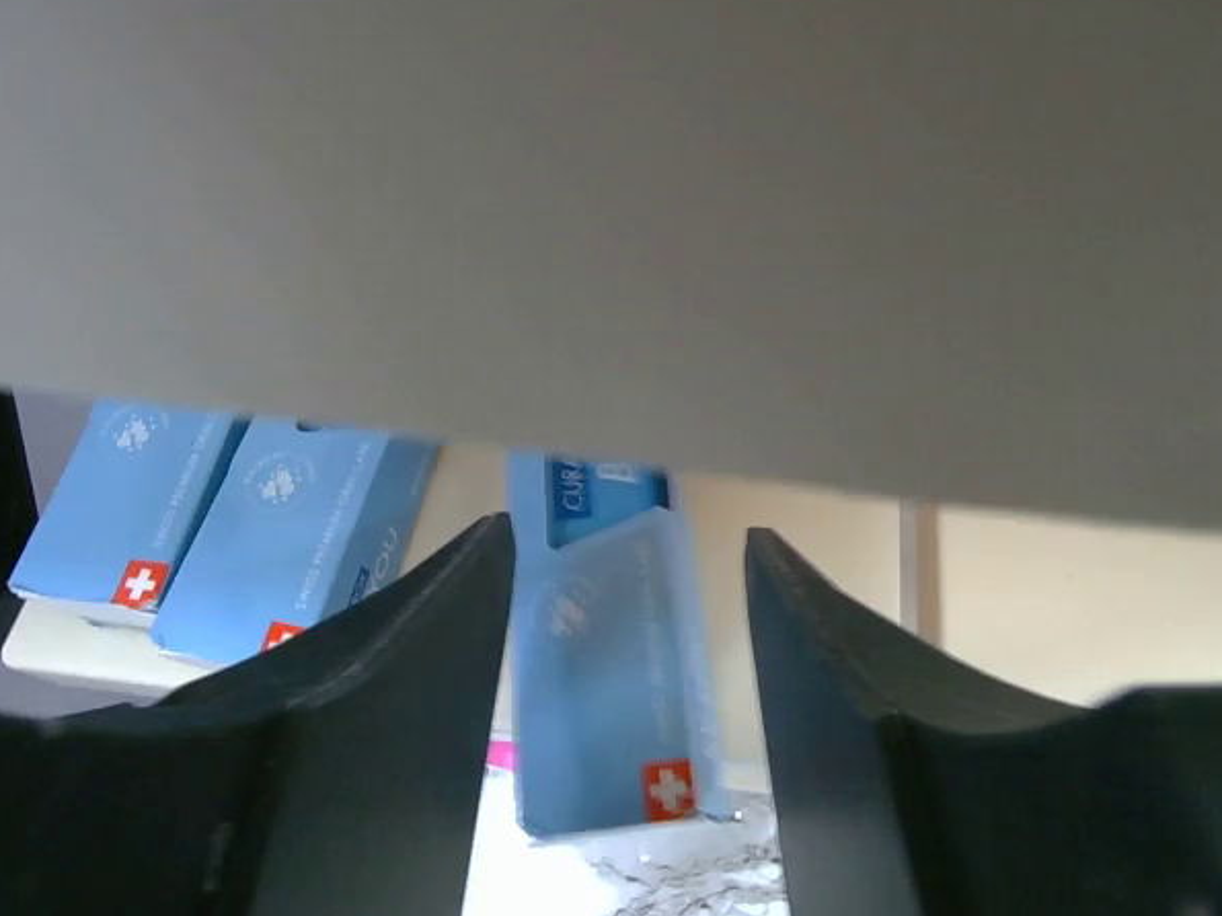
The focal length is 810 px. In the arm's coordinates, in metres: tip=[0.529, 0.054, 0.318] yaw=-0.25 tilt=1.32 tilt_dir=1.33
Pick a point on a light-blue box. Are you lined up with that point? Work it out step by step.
Light-blue box: at (617, 738)
Where the gripper would land, going straight down: (631, 573)
Gap right in the image: about -0.003 m
Gap up in the image: about -0.033 m
Image right, in the arm's axes = (cos(yaw), sin(yaw)) = (cos(-0.25), sin(-0.25)) = (0.969, -0.247)
Image up, in the arm's axes = (-sin(yaw), cos(yaw)) = (0.247, 0.969)
Move = gap right * image right + gap up * image up = -0.003 * (0.969, -0.247) + (-0.033) * (0.247, 0.969) = (-0.011, -0.031) m
Goal = tip + move = (0.529, 0.054) + (-0.011, -0.031) = (0.518, 0.023) m
Distance to move = sqrt((-0.011)^2 + (-0.031)^2) = 0.033 m
Lined up (within 0.02 m)? 0.033 >= 0.02, so no
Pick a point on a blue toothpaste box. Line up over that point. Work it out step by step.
Blue toothpaste box: at (109, 541)
Where the gripper would land, going straight down: (631, 573)
Gap right in the image: about -0.119 m
Gap up in the image: about 0.010 m
Image right, in the arm's axes = (cos(yaw), sin(yaw)) = (cos(-0.25), sin(-0.25)) = (0.969, -0.247)
Image up, in the arm's axes = (-sin(yaw), cos(yaw)) = (0.247, 0.969)
Move = gap right * image right + gap up * image up = -0.119 * (0.969, -0.247) + 0.010 * (0.247, 0.969) = (-0.113, 0.039) m
Goal = tip + move = (0.529, 0.054) + (-0.113, 0.039) = (0.416, 0.093) m
Distance to move = sqrt((-0.113)^2 + 0.039^2) = 0.120 m
Lined up already (within 0.02 m)? 0.120 >= 0.02, so no
